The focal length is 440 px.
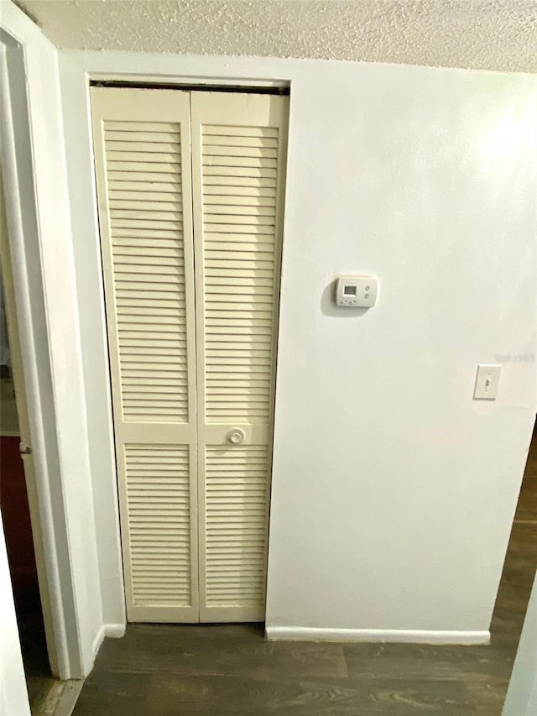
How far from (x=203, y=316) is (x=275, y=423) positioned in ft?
1.33

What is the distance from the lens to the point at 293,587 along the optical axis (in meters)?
1.56

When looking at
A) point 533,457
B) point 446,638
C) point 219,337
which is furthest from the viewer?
point 533,457

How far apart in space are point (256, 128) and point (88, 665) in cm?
176

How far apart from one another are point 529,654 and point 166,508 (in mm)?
1110

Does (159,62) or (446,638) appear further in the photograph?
(446,638)

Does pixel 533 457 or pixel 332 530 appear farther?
pixel 533 457

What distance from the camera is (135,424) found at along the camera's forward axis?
4.65ft

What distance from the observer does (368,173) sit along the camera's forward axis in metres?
1.23

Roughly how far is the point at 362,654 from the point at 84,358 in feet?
4.61

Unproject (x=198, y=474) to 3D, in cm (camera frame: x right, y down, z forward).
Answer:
(-23, 39, 147)

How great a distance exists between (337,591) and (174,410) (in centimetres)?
87

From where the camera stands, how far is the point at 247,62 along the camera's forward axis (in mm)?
1163

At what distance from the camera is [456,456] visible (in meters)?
1.46

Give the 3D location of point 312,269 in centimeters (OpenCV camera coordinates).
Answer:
(13, -26, 128)

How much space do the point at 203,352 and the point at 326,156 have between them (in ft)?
2.18

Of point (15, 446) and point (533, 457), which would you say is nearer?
point (15, 446)

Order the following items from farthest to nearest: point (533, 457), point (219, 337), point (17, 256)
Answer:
point (533, 457), point (219, 337), point (17, 256)

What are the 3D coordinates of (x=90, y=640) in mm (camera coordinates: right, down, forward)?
(-598, 948, 1470)

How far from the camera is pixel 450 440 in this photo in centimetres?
144

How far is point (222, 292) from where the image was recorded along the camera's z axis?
51.8 inches

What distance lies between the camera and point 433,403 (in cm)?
141

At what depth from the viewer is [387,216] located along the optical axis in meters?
1.26
